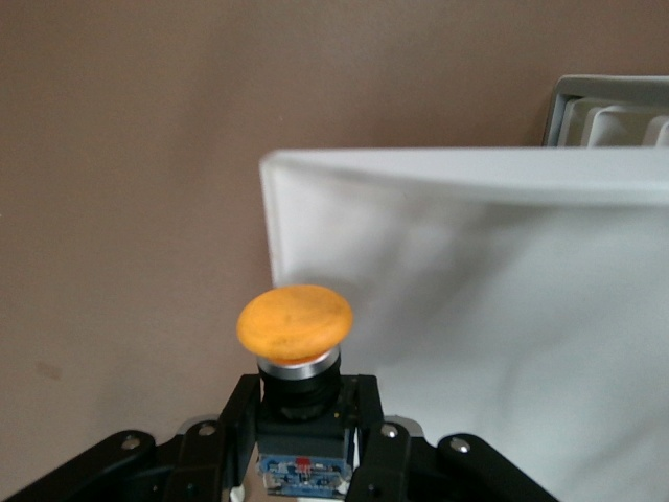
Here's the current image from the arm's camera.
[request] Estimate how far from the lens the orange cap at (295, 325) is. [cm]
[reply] Somewhere near 13.1 cm.
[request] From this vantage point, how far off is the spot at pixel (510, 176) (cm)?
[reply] The camera is 15.0 cm from the spot at pixel (510, 176).
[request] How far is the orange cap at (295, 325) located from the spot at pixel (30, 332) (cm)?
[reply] Best guess: 50.7 cm.
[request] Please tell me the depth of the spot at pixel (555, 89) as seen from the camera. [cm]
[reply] I'd estimate 31.5 cm.
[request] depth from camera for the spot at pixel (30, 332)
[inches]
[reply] Maybe 19.1 in.
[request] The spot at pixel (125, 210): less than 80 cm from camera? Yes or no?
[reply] Yes
